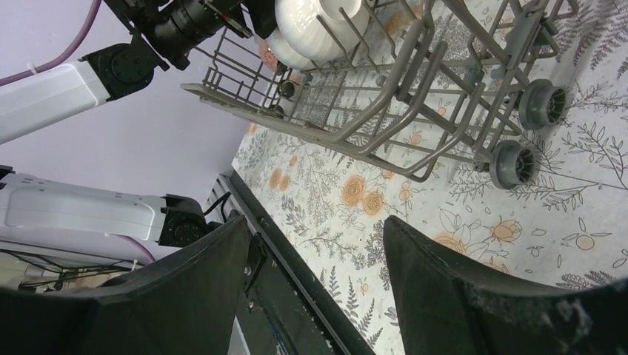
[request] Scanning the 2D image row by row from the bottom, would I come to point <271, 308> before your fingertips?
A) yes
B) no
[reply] A) yes
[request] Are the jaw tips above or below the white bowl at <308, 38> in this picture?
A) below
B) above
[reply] A) below
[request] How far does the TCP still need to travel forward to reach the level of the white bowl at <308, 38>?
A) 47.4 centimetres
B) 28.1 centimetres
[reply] B) 28.1 centimetres
